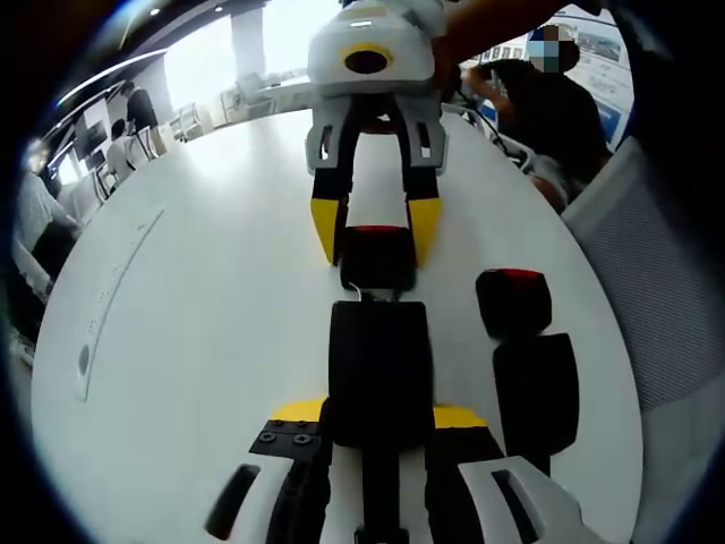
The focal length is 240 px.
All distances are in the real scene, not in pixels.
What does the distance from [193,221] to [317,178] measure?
17.4 centimetres

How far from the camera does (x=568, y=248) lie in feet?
0.67

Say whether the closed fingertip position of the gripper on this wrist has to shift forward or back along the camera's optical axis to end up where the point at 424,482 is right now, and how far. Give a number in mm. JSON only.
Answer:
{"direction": "back", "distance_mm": 22}

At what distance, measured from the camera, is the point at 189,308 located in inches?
5.83

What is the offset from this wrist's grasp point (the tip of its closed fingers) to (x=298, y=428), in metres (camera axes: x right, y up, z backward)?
(-0.032, 0.005, 0.038)

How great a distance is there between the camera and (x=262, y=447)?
64 mm

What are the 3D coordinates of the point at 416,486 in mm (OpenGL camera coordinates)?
(23, -104, -92)

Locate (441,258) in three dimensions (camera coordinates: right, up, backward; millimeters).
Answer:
(53, 23, -181)

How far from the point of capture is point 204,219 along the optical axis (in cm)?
21.0

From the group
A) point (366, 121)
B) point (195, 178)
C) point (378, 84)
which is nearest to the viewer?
point (378, 84)

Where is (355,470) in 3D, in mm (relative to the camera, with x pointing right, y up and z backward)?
(-9, -95, -99)

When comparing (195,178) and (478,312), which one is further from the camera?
(195,178)

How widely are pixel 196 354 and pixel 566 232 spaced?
0.39m

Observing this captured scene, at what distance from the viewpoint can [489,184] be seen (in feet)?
0.86

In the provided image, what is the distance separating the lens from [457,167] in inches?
11.06

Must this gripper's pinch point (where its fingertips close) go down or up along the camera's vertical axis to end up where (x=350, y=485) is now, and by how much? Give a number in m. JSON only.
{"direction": "down", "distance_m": 0.044}

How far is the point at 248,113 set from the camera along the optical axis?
1.88m

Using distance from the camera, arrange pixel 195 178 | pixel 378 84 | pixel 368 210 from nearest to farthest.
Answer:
pixel 378 84 → pixel 368 210 → pixel 195 178

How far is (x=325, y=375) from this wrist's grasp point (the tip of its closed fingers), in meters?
0.03

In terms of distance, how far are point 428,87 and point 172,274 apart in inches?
10.33

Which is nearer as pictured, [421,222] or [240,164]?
[421,222]

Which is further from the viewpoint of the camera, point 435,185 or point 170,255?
point 170,255

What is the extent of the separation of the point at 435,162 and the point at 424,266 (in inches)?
3.03

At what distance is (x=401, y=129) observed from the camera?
0.15 m

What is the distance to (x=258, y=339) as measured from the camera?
5.47 inches

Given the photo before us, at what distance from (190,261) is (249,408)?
0.15m
